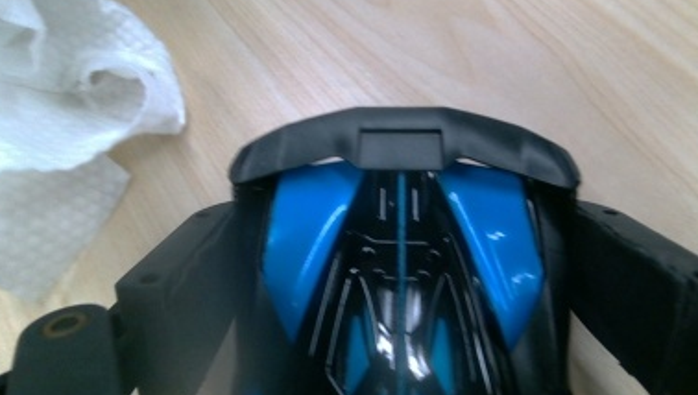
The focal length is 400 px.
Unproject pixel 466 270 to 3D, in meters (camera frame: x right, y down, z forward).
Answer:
(0.020, 0.012, 0.066)

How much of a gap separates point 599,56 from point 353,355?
0.399 feet

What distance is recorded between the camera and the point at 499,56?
127mm

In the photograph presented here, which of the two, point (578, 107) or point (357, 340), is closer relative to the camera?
point (357, 340)

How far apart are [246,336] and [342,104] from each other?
0.078 meters

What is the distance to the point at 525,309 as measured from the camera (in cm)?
6.7

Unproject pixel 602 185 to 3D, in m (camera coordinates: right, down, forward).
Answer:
(0.070, -0.003, 0.108)

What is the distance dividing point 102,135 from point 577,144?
130 millimetres

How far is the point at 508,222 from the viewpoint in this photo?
6.9 centimetres

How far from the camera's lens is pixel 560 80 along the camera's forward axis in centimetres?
12.2

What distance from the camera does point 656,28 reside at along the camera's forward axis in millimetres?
126

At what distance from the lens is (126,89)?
0.116 meters

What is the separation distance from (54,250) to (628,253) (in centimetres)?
13.3

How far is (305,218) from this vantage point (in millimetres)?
72

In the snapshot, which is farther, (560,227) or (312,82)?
(312,82)

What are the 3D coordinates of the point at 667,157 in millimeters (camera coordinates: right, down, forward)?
(90, -11, 110)

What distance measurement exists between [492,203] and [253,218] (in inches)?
1.73

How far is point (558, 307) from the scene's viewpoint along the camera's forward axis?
0.214 feet

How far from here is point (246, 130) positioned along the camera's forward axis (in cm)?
12.4
